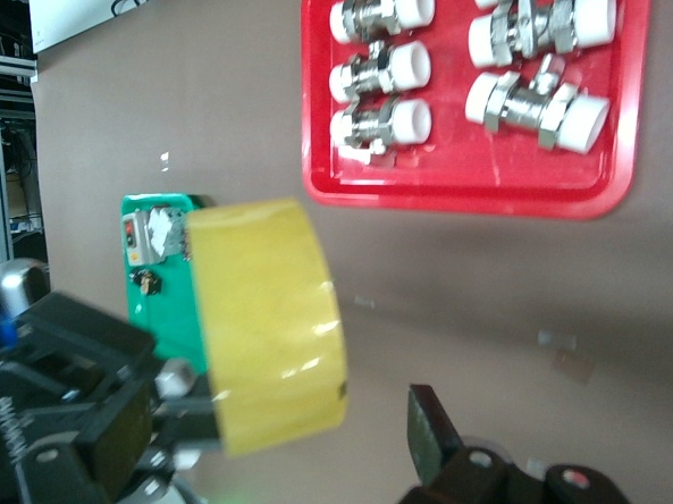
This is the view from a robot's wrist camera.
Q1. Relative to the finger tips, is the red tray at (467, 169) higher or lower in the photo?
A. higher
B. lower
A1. A

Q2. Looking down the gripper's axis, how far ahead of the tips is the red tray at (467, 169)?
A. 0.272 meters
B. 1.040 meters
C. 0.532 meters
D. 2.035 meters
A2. A

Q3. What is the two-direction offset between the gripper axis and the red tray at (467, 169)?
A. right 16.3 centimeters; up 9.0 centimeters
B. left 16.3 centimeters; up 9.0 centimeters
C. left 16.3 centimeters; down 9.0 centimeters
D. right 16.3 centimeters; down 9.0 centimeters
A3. A

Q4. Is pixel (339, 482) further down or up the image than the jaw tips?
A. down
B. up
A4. A

